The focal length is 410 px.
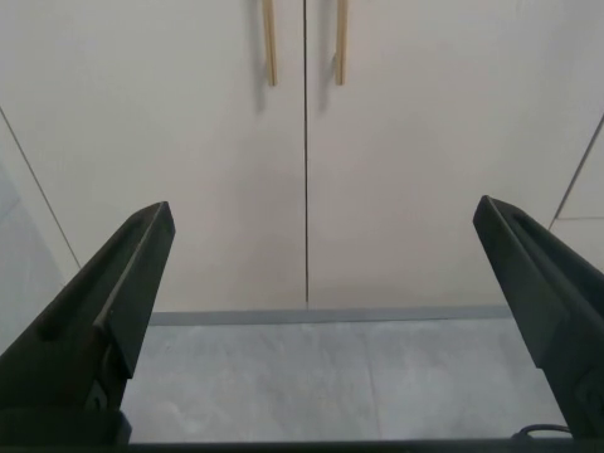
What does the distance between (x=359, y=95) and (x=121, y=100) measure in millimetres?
289

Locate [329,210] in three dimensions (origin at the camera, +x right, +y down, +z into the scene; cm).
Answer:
(3.9, -2.3, 60.5)

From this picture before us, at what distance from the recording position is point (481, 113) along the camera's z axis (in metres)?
0.510

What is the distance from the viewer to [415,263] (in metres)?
0.679

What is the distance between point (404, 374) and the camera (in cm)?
76.1

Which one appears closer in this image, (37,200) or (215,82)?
(215,82)

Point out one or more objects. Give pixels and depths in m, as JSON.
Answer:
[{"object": "double cabinet doors", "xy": [306, 126], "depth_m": 0.519}]

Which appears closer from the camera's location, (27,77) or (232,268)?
(27,77)

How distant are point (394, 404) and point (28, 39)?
2.503 feet

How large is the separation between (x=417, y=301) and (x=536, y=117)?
1.202 feet

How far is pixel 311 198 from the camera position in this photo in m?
0.589

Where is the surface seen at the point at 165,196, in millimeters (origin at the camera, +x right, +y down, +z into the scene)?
(-197, -42, 579)

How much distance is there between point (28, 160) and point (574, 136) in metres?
0.727

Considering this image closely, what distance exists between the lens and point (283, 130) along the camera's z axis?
52.1 centimetres

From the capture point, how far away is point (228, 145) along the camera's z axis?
1.740ft

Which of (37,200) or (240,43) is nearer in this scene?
(240,43)

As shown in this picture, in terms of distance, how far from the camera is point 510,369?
0.766 meters

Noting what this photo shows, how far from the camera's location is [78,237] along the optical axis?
616 mm
